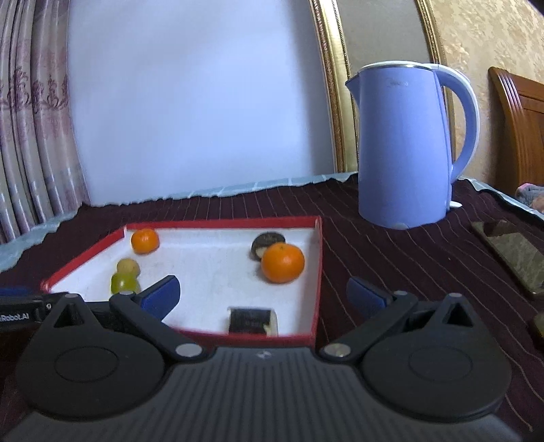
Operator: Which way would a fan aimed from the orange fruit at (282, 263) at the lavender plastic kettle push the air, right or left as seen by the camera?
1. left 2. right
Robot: 2
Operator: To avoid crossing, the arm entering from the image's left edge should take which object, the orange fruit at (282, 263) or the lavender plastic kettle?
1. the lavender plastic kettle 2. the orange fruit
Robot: 2
